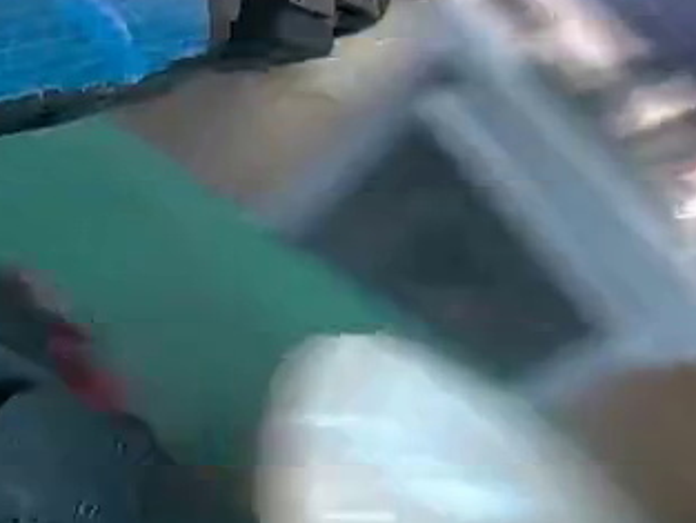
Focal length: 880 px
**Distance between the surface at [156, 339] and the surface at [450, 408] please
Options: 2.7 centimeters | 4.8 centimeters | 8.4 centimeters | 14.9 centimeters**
14.9 centimeters

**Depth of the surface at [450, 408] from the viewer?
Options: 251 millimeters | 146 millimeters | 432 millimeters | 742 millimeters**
432 millimeters

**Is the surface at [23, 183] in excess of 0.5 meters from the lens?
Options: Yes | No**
No

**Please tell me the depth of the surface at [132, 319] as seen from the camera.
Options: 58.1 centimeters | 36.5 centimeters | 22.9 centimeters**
36.5 centimeters

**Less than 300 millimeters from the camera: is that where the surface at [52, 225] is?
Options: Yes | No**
No

